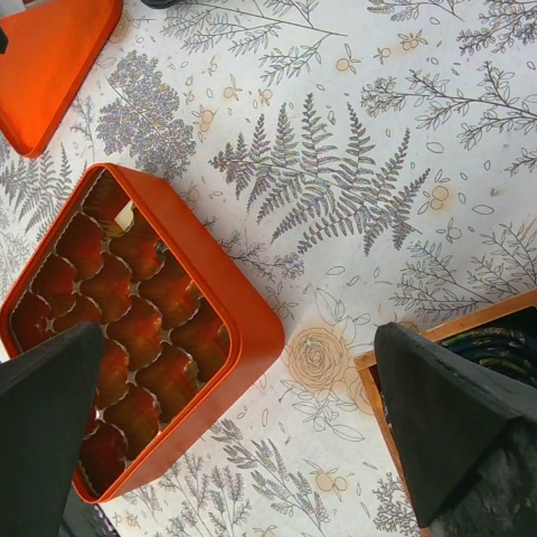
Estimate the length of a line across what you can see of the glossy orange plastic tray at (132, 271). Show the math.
True size ≈ 19.5 cm
Edges: (42, 240), (201, 433)
Size in the image = √((201 − 42)² + (433 − 240)²) = 250 px
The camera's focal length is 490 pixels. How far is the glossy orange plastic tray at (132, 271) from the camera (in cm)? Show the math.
Depth = focal length × true size ÷ size in the image = 490 × 19.5 ÷ 250 = 38.2 cm
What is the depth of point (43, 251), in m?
0.385
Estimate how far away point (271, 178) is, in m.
0.337
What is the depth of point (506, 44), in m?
0.260
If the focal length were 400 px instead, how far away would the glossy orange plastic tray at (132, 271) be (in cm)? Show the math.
Depth = focal length × true size ÷ size in the image = 400 × 19.5 ÷ 250 = 31.2 cm
